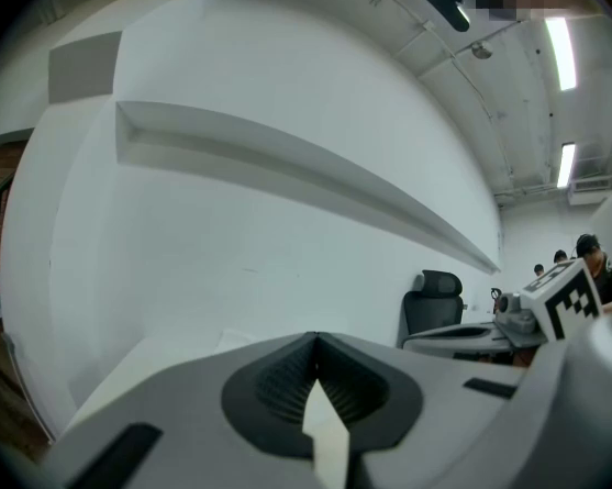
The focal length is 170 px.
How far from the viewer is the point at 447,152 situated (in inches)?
41.81

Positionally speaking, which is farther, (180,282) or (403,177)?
(403,177)

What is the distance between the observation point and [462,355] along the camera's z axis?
3.22 inches

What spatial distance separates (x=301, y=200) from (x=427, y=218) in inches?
32.73

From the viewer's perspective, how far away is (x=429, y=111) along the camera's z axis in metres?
1.024

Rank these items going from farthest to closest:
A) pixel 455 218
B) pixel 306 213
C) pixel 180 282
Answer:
pixel 455 218 → pixel 306 213 → pixel 180 282

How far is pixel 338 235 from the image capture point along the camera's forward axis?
2.312 ft

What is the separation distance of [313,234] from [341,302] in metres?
0.320

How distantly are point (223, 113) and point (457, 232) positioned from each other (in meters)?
1.574

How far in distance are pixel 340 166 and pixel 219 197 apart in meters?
0.458

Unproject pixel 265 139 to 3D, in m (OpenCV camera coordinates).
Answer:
(-0.142, -0.357, 0.508)

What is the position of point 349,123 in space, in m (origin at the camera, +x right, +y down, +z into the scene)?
(0.170, -0.497, 0.580)

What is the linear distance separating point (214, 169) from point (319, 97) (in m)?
0.482

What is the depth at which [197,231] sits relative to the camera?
0.500 meters

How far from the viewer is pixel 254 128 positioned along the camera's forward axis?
45.8 centimetres

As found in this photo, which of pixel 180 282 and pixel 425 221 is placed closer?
pixel 180 282

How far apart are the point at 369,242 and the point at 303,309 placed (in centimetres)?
44.4

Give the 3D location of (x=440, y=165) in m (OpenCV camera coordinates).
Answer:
(0.959, -0.593, 0.926)

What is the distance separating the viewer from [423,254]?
0.968 m

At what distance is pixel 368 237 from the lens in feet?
2.527

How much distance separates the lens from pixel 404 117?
2.596 feet

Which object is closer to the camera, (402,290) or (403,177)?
(403,177)

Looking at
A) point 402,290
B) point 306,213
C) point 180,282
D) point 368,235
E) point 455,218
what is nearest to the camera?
point 180,282
